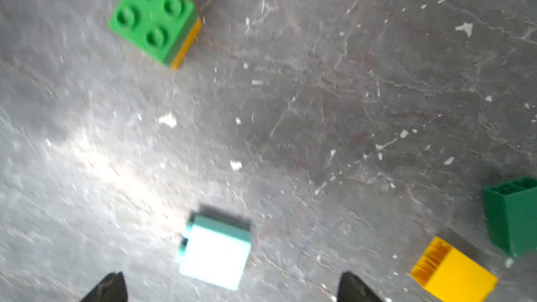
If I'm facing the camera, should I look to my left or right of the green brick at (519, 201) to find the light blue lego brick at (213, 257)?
Right.
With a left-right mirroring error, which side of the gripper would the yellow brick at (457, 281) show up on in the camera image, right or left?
Left.
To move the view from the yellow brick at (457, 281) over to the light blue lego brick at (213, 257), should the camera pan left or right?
Left.
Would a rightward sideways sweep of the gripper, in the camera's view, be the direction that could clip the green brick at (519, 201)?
Yes.
